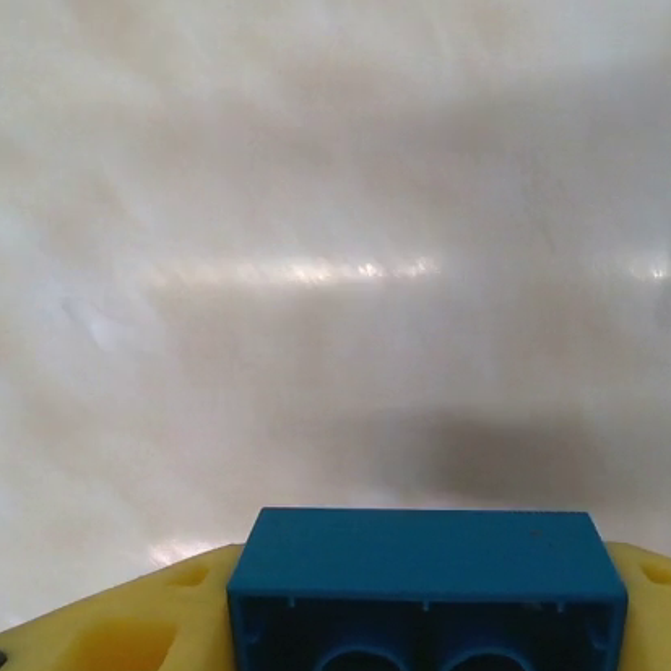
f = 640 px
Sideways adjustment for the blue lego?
Left: 3 millimeters
